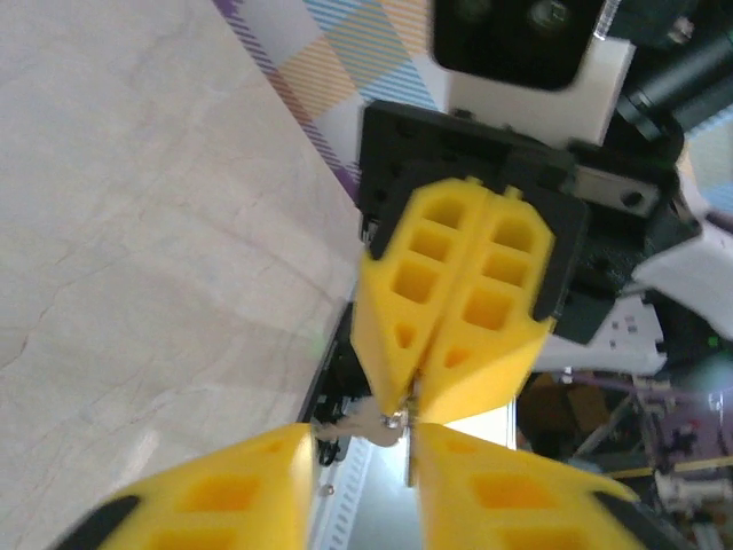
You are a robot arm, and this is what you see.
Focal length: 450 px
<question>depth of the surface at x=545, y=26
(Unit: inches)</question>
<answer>4.4 inches.</answer>
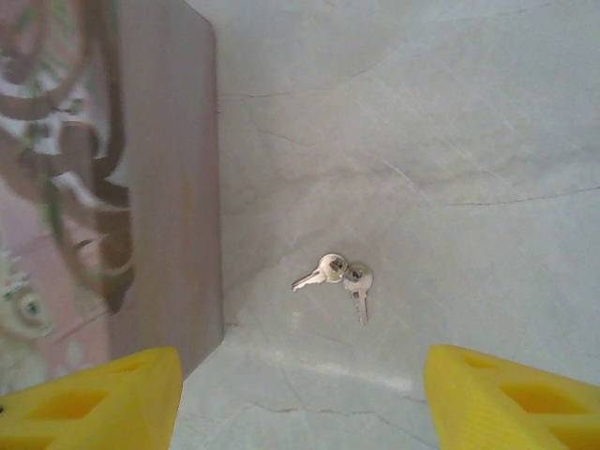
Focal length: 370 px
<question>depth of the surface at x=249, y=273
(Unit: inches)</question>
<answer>7.5 inches.</answer>
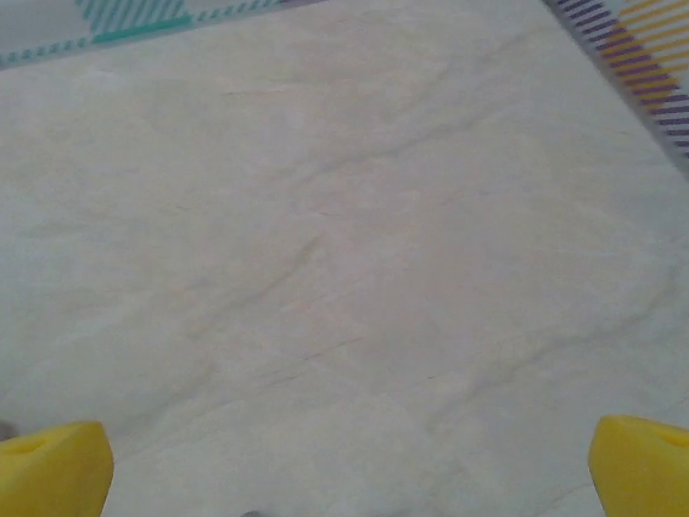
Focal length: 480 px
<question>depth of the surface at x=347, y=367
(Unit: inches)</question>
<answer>10.1 inches.</answer>
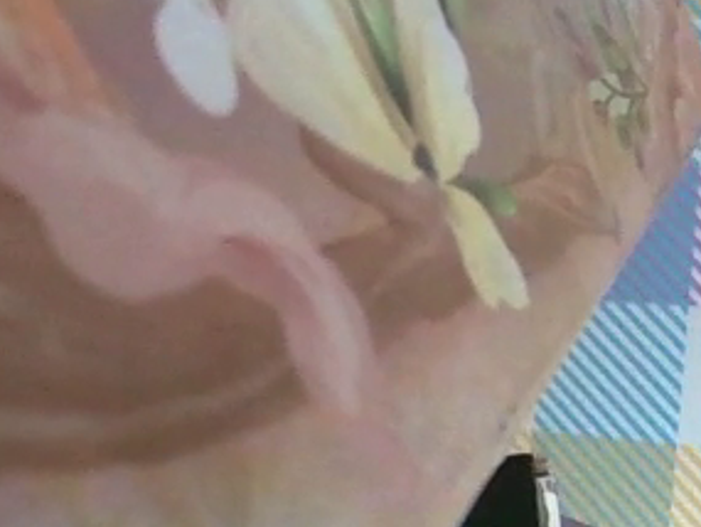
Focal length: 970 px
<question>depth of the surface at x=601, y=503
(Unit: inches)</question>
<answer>26.1 inches.</answer>
